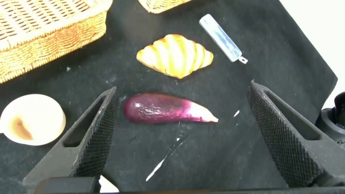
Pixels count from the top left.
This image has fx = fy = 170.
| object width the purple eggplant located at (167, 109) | 0.04 metres |
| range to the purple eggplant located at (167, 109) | 0.26 metres |
